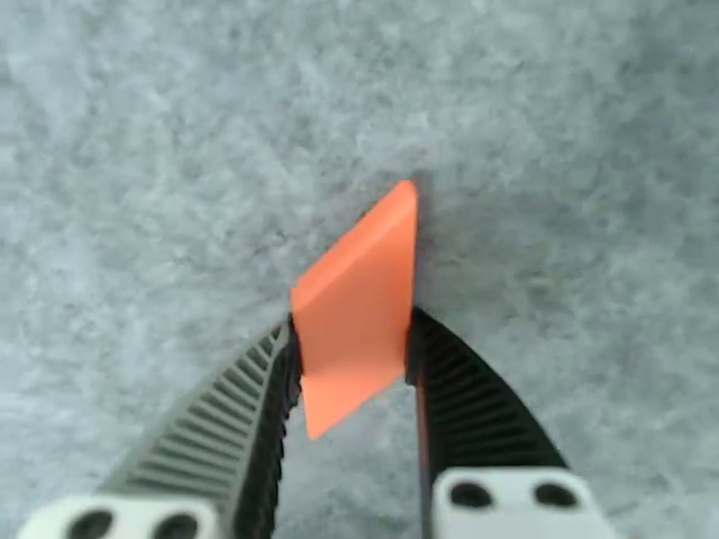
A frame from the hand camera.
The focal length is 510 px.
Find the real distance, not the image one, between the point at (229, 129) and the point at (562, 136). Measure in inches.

Approximately 2.3 inches

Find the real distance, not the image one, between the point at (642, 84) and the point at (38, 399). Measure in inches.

Approximately 6.3 inches

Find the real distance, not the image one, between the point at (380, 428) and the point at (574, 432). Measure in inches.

Approximately 2.0 inches

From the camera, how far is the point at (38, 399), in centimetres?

Approximately 14.1 centimetres

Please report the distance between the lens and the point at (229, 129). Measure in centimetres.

Approximately 9.3 centimetres

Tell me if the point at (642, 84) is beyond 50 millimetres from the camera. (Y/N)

Y

